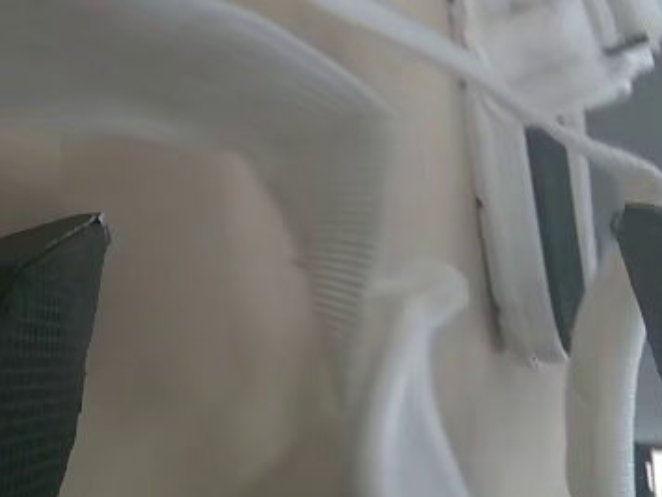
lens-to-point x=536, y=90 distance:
27.6 centimetres
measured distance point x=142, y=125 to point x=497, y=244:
22.9 centimetres
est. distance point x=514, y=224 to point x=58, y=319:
24.2 centimetres
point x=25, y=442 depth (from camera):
7.0 centimetres
